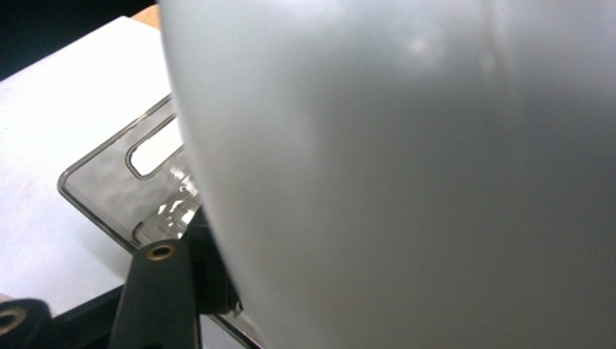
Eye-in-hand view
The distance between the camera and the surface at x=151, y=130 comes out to 20.5 centimetres.
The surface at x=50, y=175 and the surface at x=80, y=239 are 7.5 centimetres apart.
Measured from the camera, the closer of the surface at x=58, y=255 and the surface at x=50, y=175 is the surface at x=58, y=255.
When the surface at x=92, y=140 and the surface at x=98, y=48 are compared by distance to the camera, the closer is the surface at x=92, y=140.
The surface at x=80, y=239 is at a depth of 22.7 centimetres.
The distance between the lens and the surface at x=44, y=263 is 21.8 centimetres.
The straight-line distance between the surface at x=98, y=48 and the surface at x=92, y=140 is 14.8 centimetres.
